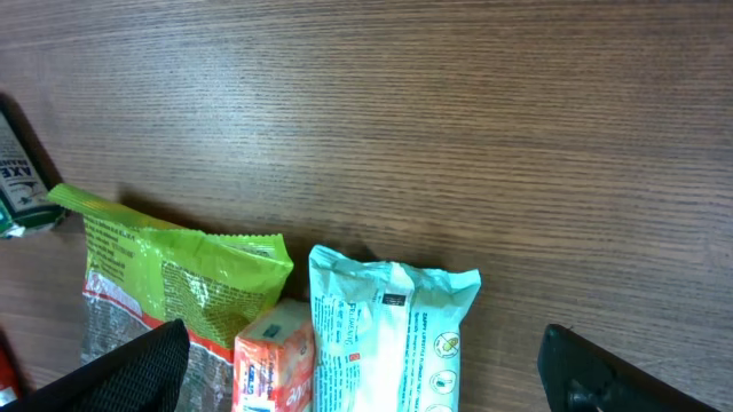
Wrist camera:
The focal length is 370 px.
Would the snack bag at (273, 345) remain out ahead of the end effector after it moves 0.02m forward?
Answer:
Yes.
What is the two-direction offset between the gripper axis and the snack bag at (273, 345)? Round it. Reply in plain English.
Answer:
Needs 0.04m left and 0.05m down to point at the snack bag at (273, 345).
